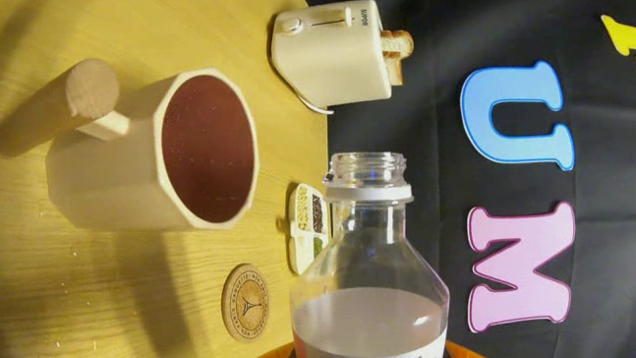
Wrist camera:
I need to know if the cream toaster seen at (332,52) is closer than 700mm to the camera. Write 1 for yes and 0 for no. 1
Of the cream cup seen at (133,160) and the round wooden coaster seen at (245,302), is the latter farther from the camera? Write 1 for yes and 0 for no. 1
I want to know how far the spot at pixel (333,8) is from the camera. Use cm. About 39.8cm.
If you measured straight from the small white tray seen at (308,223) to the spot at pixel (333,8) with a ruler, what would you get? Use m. roughly 0.352m
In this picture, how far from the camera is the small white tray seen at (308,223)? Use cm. I'd say 44.4cm.
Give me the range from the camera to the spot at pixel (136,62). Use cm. Somewhere near 21.6cm.
